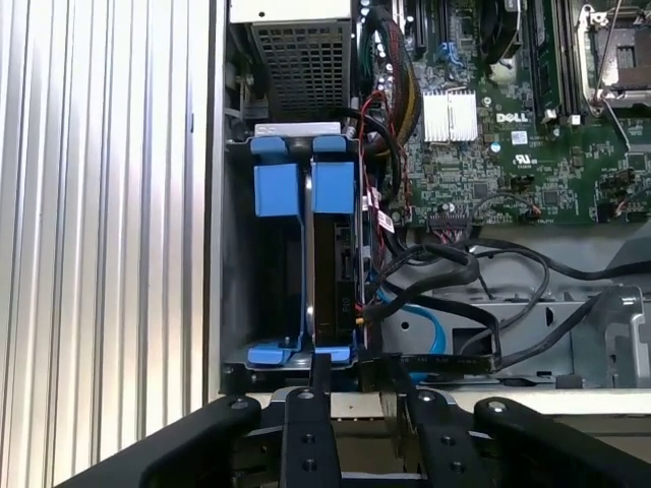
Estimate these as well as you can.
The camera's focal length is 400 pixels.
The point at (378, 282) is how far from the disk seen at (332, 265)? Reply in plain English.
That's roughly 3.2 centimetres.
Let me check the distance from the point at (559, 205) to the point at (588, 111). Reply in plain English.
approx 8.7 centimetres
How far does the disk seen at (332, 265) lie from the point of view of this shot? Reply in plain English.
The depth is 20.3 centimetres.
